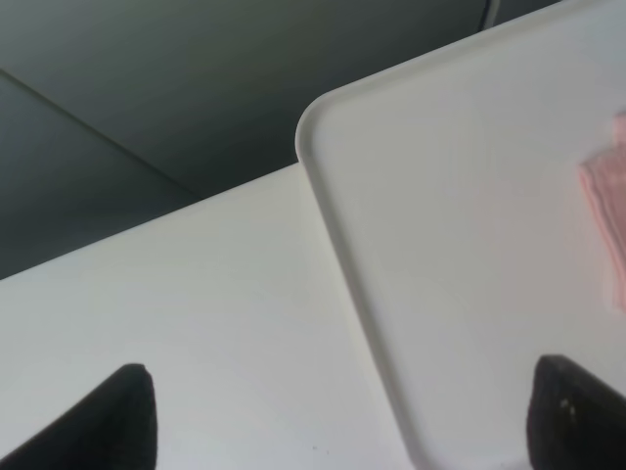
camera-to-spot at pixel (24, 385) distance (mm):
409
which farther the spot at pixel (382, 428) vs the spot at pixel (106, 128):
spot at pixel (106, 128)
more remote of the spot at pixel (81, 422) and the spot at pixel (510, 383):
spot at pixel (510, 383)
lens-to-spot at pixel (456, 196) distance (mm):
391
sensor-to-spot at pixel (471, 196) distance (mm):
390
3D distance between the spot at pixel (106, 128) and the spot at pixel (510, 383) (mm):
388
